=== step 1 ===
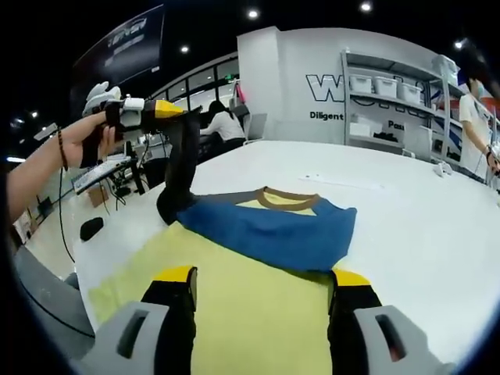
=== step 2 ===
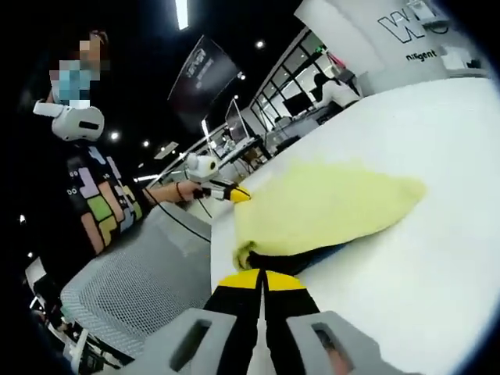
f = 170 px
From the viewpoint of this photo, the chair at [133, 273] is 17.3 cm away.
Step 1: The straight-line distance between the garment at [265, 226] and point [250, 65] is 276.4 cm.
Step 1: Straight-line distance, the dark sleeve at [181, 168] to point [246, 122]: 241.6 cm.
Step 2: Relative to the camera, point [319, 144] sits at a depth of 49.3 cm.
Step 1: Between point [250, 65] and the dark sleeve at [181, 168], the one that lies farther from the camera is point [250, 65].
